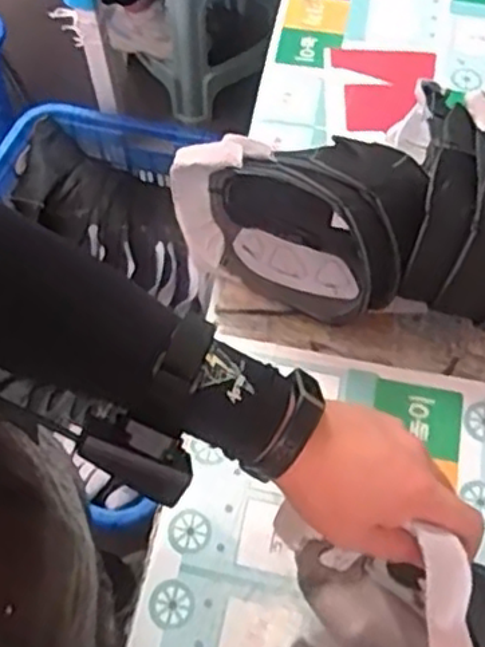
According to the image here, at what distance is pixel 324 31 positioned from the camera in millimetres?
1090

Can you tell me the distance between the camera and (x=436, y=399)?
81.7 centimetres

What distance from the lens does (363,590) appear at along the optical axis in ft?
2.36

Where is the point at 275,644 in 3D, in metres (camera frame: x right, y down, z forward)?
(0.027, 0.275, 0.710)

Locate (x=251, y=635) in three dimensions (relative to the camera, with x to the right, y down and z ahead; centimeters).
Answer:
(0.7, 26.9, 71.4)

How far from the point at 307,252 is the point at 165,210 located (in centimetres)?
77.8

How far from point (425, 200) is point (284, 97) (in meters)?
0.33

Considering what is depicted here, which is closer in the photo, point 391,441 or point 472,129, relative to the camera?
point 391,441

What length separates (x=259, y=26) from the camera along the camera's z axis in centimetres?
215.1

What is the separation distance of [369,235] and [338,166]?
0.251 feet

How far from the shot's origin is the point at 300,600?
72.2 centimetres

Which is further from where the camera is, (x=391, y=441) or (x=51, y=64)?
(x=51, y=64)

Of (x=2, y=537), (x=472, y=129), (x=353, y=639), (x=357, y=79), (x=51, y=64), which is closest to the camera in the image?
(x=2, y=537)

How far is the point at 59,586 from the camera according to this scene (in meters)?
0.52

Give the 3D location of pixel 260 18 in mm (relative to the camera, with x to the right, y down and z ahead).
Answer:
(51, -858, 2130)

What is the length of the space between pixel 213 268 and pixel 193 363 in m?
0.44

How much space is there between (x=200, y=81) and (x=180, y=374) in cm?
157.7

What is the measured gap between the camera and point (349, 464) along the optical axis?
48.1 centimetres

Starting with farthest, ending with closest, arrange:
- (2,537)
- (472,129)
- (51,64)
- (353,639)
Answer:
(51,64)
(472,129)
(353,639)
(2,537)

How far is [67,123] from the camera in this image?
1.54m

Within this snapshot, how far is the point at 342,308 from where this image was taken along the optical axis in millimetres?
855

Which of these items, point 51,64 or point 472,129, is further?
point 51,64

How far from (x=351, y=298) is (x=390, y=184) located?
139mm
